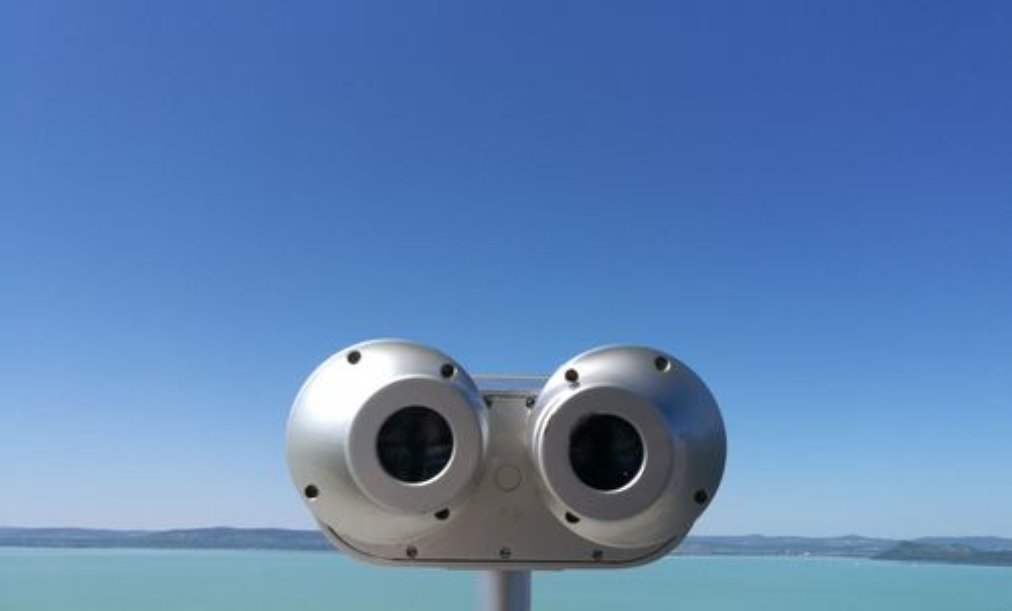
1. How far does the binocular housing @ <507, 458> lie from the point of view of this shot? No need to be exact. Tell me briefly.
101 centimeters, roughly.
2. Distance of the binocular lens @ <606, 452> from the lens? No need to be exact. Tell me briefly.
Looks like 99 centimeters.
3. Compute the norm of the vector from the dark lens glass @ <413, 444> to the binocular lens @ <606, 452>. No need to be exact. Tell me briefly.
approx 15 centimeters
